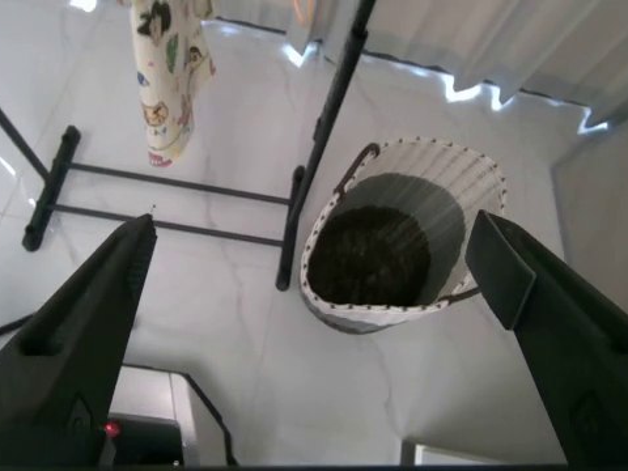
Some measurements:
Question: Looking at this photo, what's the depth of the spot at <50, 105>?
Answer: approx. 126.2 centimetres

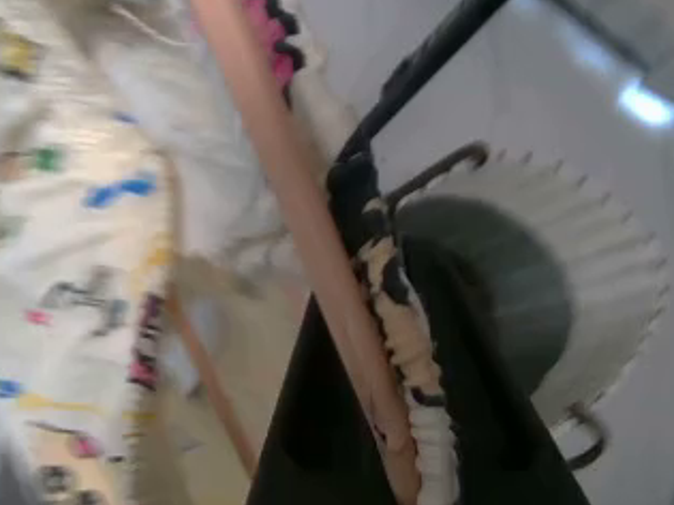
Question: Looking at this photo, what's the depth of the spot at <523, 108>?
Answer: approx. 140.5 centimetres

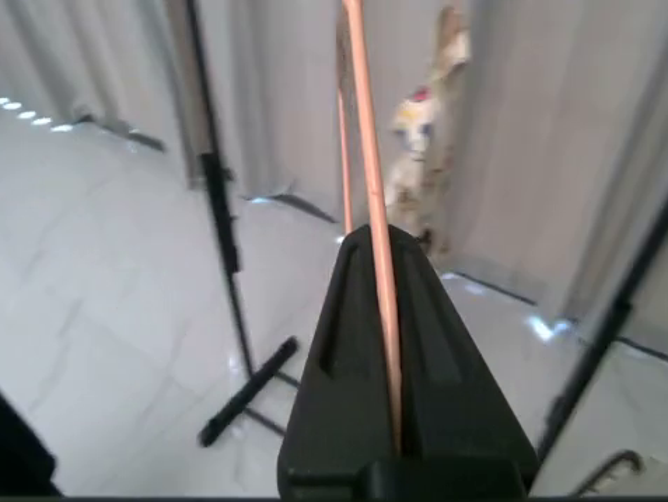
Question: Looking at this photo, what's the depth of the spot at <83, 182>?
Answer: approx. 204.0 centimetres

